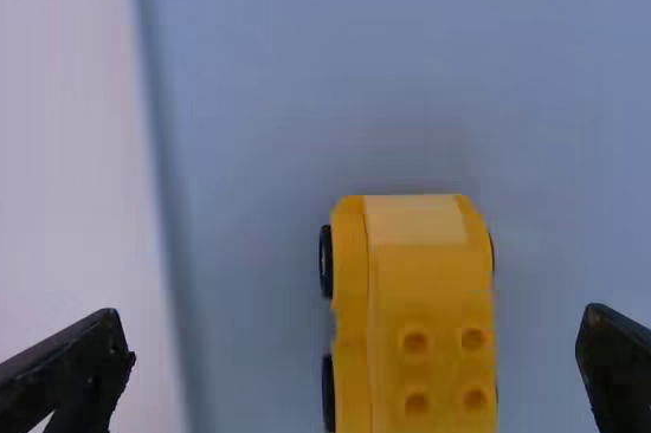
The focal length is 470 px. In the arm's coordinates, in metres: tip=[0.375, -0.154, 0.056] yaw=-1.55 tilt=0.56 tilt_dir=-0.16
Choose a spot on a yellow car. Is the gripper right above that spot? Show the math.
Yellow car: at (426, 276)
Going straight down, the gripper lands at: (337, 293)
Gap right in the picture ~ 0.024 m
Gap up in the picture ~ 0.006 m
Picture right, in the arm's axes = (cos(yaw), sin(yaw)) = (cos(-1.55), sin(-1.55)) = (0.021, -1.000)
Picture up, in the arm's axes = (-sin(yaw), cos(yaw)) = (1.000, 0.021)
Move = gap right * picture right + gap up * picture up = 0.024 * (0.021, -1.000) + 0.006 * (1.000, 0.021) = (0.007, -0.024) m
Goal = tip + move = (0.375, -0.154) + (0.007, -0.024) = (0.382, -0.178) m
Distance to move = sqrt(0.007**2 + (-0.024)**2) = 0.025 m
Lined up (within 0.02 m)? 0.025 >= 0.02, so no
